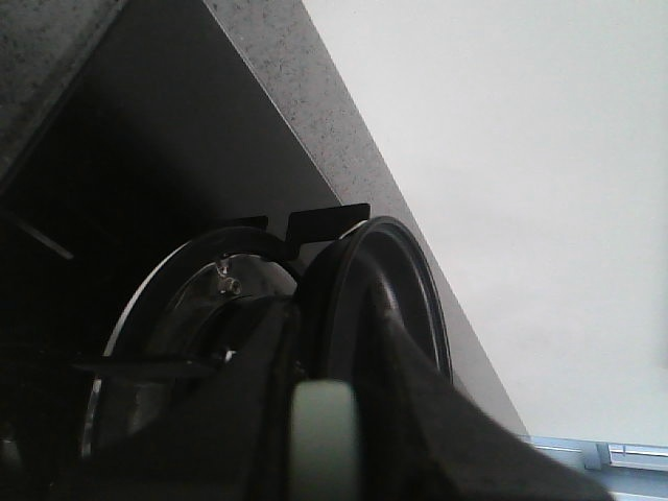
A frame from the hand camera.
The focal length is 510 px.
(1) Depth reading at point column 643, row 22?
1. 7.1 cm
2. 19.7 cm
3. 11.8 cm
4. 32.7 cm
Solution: 4.
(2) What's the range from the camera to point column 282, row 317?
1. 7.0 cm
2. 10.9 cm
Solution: 2.
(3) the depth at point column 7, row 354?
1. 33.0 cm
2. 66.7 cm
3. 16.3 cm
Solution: 3.
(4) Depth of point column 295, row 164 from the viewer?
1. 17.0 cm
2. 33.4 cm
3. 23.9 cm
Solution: 2.
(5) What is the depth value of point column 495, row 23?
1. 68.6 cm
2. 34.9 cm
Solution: 2.
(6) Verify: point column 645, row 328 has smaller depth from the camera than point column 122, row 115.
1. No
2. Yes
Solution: 1.
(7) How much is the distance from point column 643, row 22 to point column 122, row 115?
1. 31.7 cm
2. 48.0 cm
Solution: 1.
